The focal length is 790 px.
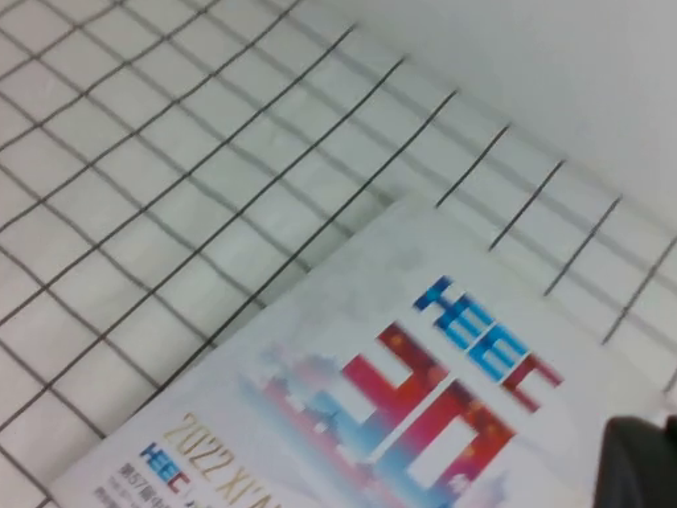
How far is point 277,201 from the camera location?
0.55 m

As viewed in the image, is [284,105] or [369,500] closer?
[369,500]

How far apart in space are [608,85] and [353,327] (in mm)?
236

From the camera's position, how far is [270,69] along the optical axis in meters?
0.61

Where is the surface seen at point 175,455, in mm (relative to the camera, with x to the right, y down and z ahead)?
(-89, 111, 435)

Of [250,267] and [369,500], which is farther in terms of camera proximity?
[250,267]

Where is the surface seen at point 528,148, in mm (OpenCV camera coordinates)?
(143, -79, 602)

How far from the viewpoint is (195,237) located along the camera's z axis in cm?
52.5

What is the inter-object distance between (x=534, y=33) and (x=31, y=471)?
0.42 meters

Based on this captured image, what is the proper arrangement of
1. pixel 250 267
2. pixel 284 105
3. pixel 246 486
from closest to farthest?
pixel 246 486
pixel 250 267
pixel 284 105

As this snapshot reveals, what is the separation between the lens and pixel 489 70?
58.9 cm

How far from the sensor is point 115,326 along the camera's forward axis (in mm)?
484

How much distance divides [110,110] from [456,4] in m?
0.26

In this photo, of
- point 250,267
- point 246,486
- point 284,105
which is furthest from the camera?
point 284,105

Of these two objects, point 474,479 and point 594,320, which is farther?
point 594,320

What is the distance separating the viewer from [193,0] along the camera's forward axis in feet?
2.08

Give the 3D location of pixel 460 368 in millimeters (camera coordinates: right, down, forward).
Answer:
(76, 71, 490)

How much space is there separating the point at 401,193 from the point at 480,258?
7.6 centimetres

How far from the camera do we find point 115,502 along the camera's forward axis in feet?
1.37

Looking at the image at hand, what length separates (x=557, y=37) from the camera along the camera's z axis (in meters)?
0.54

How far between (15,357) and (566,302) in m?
0.35

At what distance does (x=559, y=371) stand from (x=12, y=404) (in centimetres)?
32.7

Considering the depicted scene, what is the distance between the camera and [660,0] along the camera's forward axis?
474 mm
